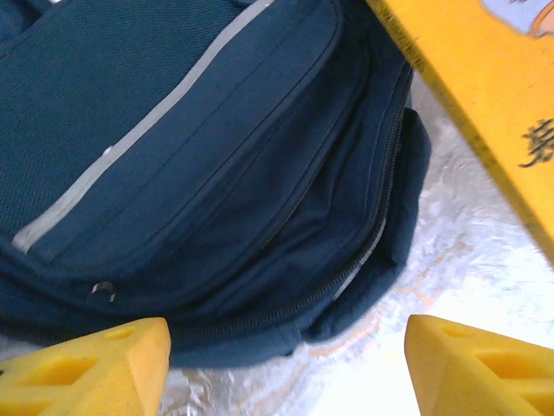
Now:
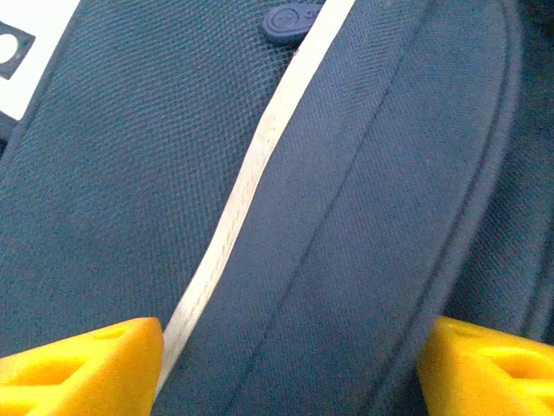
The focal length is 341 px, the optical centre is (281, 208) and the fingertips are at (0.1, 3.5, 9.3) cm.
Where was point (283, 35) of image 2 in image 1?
[241, 2]
